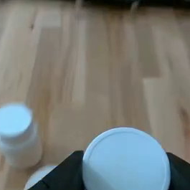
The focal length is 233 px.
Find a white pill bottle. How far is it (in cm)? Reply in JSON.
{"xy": [125, 172], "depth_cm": 9.0}
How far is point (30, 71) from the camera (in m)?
0.341
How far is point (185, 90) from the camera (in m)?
0.350
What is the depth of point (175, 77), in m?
0.363
